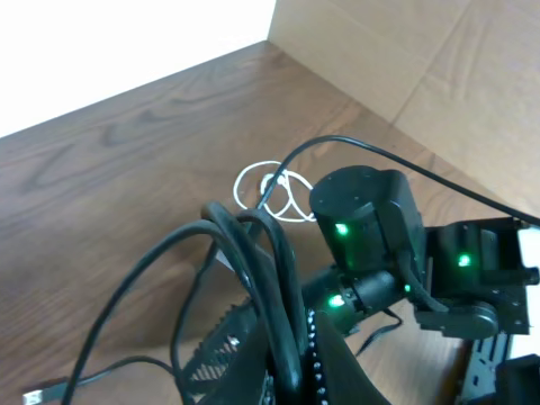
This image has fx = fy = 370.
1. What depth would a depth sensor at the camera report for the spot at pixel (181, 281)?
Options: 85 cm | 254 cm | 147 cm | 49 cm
49 cm
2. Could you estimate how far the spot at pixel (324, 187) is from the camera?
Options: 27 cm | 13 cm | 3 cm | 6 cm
27 cm
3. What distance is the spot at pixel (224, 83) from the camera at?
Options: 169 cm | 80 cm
80 cm
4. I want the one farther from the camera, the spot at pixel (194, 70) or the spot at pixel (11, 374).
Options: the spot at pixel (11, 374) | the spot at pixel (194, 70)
the spot at pixel (194, 70)
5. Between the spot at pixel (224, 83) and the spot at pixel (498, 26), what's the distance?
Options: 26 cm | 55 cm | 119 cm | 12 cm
55 cm
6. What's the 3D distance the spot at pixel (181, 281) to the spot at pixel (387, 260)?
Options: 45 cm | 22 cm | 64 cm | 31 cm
31 cm
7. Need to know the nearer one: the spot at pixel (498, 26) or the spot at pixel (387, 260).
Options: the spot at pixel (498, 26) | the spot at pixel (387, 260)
the spot at pixel (387, 260)
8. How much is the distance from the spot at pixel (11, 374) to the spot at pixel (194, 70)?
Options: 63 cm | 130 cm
63 cm
